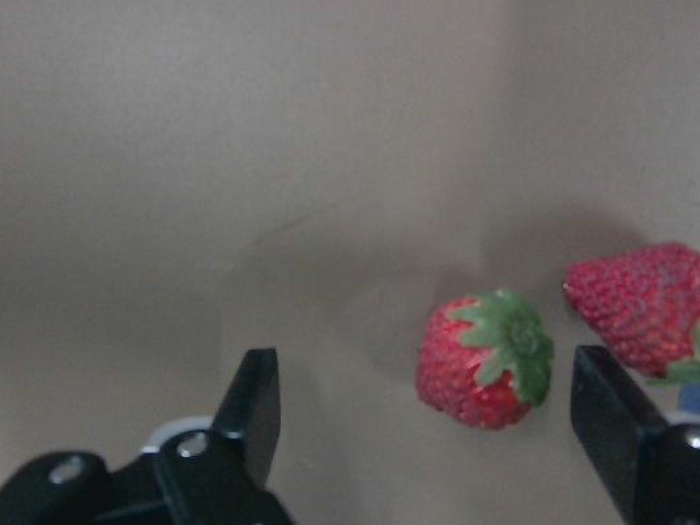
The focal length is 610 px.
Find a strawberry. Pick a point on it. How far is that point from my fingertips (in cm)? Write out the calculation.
Where the fingertips would meet: pixel (425, 377), depth: about 15.9 cm
Strawberry: pixel (485, 349), depth: about 13.0 cm
Forward = object depth - fingertip depth = 13.0 - 15.9 = -2.9 cm
Right of the fingertips: about 1.1 cm
Down from the fingertips: about -1.3 cm
Straight-line distance = sqrt(forward^2 + right^2 + down^2) = sqrt((-2.9)^2 + 1.1^2 + (-1.3)^2) = 3.4 cm
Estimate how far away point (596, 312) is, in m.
0.142
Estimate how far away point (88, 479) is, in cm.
9.7
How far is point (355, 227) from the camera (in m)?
0.148
